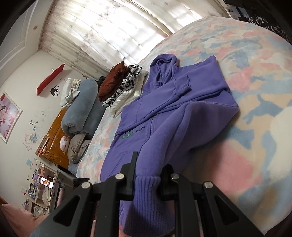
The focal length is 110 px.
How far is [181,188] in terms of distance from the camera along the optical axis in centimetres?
6.5

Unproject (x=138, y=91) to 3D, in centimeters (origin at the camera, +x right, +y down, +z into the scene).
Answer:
(-4.5, -20.0, 64.1)

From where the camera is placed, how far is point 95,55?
1.301m

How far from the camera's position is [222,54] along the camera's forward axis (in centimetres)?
28.1

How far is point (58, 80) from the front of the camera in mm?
1358

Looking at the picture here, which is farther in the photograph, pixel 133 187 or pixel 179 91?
pixel 179 91

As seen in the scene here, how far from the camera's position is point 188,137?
0.140m

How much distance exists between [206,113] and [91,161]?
0.686m

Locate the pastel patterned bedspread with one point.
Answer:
(255,113)

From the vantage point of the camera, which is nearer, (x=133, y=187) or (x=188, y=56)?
(x=133, y=187)

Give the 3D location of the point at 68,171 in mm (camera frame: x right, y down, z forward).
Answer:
(-1008, 599, 1094)

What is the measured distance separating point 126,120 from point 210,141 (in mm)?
408

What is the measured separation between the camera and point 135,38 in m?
1.137

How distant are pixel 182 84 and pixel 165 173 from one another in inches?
13.34

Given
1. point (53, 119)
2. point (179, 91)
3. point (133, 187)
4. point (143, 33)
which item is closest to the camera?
point (133, 187)

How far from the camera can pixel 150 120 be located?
1.262 ft

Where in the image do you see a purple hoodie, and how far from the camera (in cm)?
(175, 102), 34.0 cm

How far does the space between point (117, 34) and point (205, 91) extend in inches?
59.16

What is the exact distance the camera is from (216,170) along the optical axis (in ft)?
0.499
